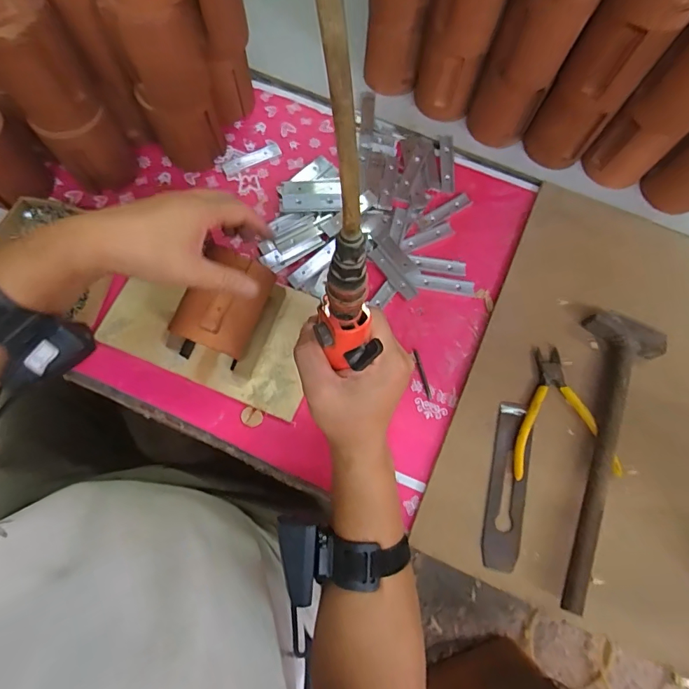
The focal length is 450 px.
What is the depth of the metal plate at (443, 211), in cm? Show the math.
Edges: (418, 227), (469, 198)
True span across the view: about 7.6 cm
Apparent span = sqrt((469 - 418)^2 + (227 - 198)^2) = 59 px
Depth = focal length * true span / apparent span = 450 * 7.6 / 59 = 58.0 cm
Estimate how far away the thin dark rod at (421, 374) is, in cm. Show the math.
Edges: (413, 349), (430, 400)
True span across the view: about 6.1 cm
Apparent span = sqrt((430 - 413)^2 + (400 - 349)^2) = 54 px
Depth = focal length * true span / apparent span = 450 * 6.1 / 54 = 50.8 cm
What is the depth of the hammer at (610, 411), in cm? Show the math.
Edges: (604, 310), (581, 614)
True span across the view: about 32.2 cm
Apparent span = sqrt((604 - 581)^2 + (614 - 310)^2) = 305 px
Depth = focal length * true span / apparent span = 450 * 32.2 / 305 = 47.5 cm
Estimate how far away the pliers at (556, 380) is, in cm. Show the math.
Edges: (535, 348), (620, 476)
True span across the view: about 16.8 cm
Apparent span = sqrt((620 - 535)^2 + (476 - 348)^2) = 154 px
Depth = focal length * true span / apparent span = 450 * 16.8 / 154 = 49.1 cm
